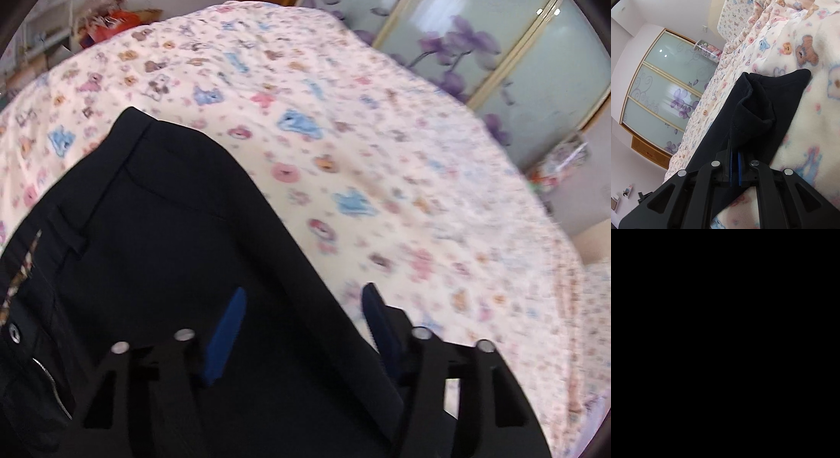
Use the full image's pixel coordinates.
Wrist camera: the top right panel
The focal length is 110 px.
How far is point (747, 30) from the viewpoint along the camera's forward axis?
1.552 ft

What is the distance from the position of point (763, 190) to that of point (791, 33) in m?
0.169

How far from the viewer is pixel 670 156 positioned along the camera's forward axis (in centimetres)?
225.0

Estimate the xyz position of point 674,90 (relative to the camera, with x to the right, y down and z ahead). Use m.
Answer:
(-1.042, -0.487, 2.027)

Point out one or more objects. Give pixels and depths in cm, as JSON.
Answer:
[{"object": "wardrobe", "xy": [664, 84], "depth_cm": 195.1}, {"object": "pants", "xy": [770, 109], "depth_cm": 11.1}]

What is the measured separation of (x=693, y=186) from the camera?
0.207 ft

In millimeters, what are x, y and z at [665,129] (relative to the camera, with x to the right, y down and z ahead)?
(-1341, 317, 2139)

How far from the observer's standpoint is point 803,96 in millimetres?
77

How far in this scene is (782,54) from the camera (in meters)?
0.118

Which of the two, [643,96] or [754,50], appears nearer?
[754,50]

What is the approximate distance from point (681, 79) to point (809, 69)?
227.0 cm

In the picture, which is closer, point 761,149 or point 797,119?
point 797,119

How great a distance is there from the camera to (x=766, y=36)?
0.606 feet

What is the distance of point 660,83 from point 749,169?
7.936ft

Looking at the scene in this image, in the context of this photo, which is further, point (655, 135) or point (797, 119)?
point (655, 135)

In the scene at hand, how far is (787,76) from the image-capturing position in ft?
0.335

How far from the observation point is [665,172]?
2.780 metres

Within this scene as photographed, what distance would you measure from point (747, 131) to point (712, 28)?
1477 mm
